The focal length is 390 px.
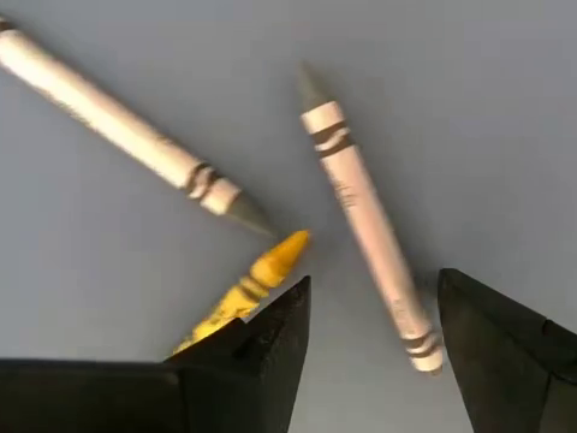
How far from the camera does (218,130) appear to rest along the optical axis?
0.354ft

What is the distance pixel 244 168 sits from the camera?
10.9 centimetres

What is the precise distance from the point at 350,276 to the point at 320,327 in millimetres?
19

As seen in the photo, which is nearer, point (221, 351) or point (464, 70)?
point (221, 351)

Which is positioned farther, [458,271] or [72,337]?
[72,337]

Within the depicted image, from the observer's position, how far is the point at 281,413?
7.5 cm

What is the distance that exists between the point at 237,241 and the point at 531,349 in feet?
0.256

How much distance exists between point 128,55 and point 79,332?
0.278 feet

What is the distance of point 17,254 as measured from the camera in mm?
126

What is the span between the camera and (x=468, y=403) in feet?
0.271

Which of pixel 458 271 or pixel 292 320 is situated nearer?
pixel 292 320

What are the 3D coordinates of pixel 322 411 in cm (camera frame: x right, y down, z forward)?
(1.1, 6.2, 12.2)

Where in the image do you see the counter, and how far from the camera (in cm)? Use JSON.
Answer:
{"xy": [567, 143], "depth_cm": 9.4}

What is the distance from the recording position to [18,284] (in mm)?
128

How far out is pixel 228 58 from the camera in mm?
103

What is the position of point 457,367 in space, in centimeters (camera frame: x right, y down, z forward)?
(4.0, 3.6, 8.8)

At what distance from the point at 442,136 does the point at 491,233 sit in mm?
30

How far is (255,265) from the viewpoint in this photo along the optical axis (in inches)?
4.28
